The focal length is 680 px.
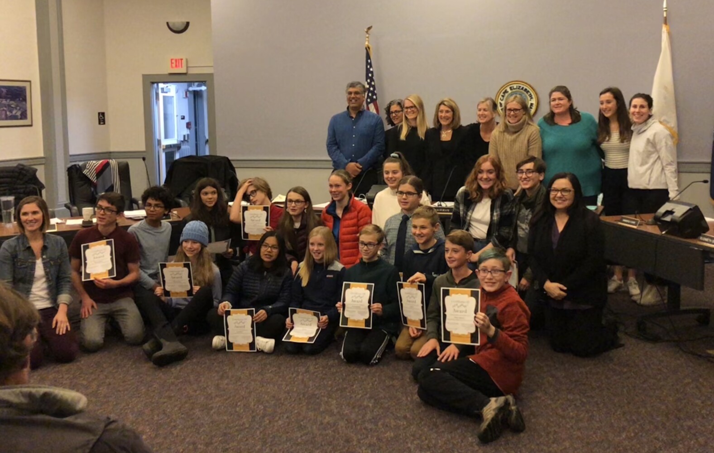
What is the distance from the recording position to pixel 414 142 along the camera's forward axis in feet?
18.0

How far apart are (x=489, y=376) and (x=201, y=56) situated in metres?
7.35

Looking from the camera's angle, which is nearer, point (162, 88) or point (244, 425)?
point (244, 425)

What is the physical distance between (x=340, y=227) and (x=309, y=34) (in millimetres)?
3857

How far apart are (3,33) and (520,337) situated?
7307 millimetres

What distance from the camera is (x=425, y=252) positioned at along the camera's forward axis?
4039mm

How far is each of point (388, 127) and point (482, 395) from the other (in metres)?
4.65

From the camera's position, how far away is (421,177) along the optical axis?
215 inches

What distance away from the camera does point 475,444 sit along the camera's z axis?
9.50ft

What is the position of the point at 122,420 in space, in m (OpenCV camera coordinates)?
(-1.11, 0.91, 3.18)

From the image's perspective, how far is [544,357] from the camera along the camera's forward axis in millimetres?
4012

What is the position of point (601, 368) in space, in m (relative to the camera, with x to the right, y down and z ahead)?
(1.38, 0.80, 3.81)

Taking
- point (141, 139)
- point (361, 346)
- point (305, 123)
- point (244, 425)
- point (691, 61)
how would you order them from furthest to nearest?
1. point (141, 139)
2. point (305, 123)
3. point (691, 61)
4. point (361, 346)
5. point (244, 425)

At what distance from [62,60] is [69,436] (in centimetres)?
843

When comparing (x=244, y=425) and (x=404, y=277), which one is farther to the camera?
(x=404, y=277)

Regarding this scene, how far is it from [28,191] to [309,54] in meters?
3.34

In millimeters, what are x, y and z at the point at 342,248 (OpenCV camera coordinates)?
(-101, 149, 4578)

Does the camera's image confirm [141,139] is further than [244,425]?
Yes

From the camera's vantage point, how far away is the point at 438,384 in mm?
3180

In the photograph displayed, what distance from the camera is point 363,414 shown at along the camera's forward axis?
3.21m

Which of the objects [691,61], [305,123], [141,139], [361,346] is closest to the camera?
[361,346]

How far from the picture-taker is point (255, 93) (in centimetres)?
806

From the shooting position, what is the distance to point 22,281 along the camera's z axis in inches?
159
